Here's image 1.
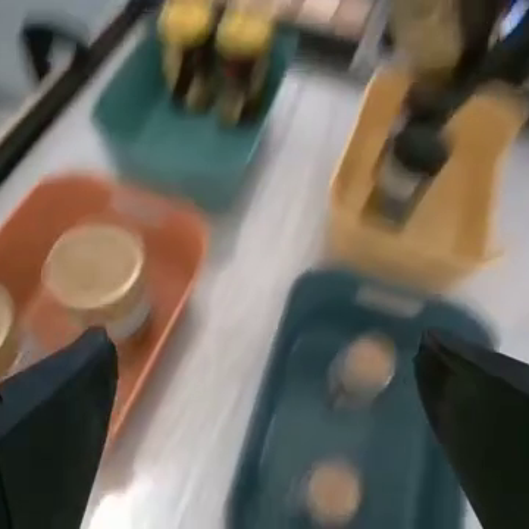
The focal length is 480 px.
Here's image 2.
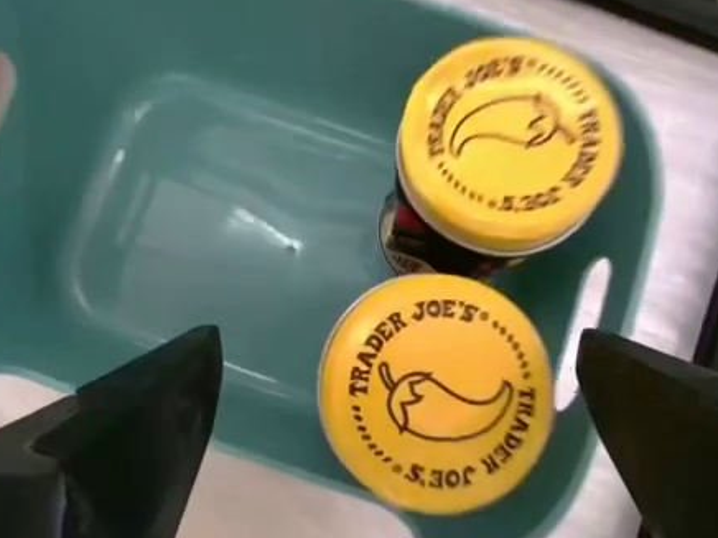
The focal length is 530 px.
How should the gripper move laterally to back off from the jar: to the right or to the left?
Left
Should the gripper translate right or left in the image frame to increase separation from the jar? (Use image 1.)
Right
